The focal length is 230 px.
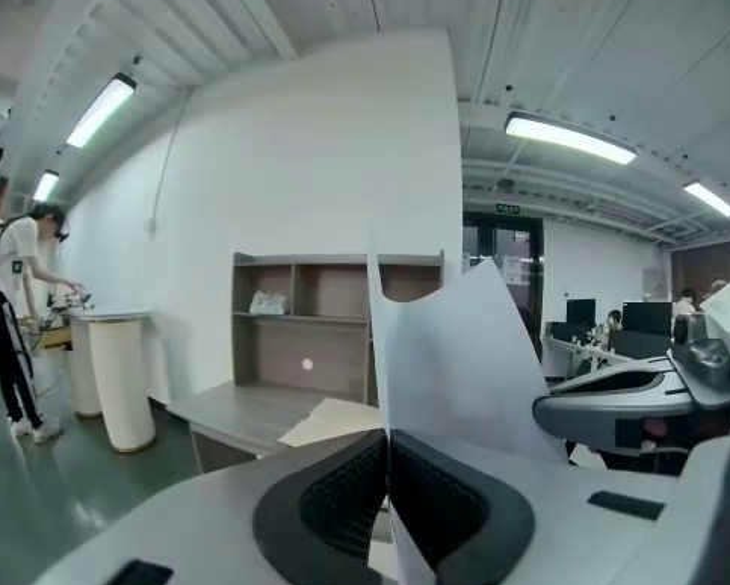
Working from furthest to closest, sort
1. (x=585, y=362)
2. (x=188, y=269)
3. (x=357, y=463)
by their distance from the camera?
(x=585, y=362) → (x=188, y=269) → (x=357, y=463)

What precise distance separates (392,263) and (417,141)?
2.044ft

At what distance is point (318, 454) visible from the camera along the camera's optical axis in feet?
0.242

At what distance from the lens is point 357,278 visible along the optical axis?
96.3 centimetres

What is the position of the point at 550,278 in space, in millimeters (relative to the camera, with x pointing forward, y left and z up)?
(3000, -2947, 287)

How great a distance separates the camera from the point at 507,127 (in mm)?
1340

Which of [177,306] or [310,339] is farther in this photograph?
[177,306]

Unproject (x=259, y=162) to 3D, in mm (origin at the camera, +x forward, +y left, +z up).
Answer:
(1117, 571, 705)

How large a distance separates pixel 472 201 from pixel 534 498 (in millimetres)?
3528

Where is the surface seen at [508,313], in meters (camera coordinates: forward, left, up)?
(0.145, -0.102, -0.013)

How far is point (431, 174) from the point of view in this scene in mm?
918

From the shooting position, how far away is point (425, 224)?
35.88 inches

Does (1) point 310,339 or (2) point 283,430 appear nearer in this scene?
(2) point 283,430

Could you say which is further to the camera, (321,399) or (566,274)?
(566,274)

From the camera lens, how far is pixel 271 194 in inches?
42.65

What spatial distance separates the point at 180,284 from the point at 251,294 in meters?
0.620

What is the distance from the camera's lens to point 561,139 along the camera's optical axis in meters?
1.244

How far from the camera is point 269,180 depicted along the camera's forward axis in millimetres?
1091

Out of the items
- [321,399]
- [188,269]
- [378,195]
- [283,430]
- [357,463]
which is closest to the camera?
[357,463]

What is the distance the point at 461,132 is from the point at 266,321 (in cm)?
244.4

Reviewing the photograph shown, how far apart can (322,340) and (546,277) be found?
3.707 m

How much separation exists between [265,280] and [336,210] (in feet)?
1.488

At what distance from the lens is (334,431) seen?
0.616m
